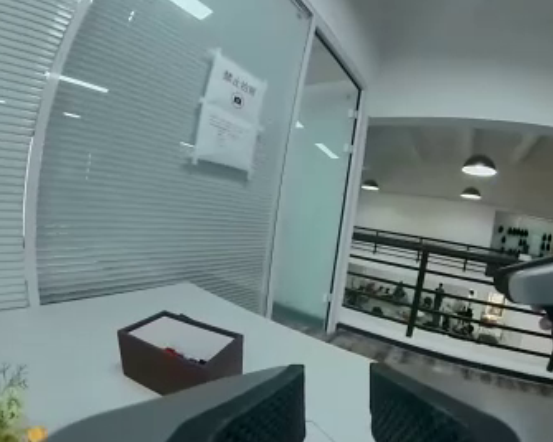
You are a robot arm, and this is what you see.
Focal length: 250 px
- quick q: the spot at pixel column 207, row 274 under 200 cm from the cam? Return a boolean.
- true
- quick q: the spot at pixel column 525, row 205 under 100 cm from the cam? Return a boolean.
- false
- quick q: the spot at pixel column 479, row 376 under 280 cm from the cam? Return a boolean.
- true
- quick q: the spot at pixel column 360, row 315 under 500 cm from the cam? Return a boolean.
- true
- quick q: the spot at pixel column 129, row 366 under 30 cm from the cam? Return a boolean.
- false
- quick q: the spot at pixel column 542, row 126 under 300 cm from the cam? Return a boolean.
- true
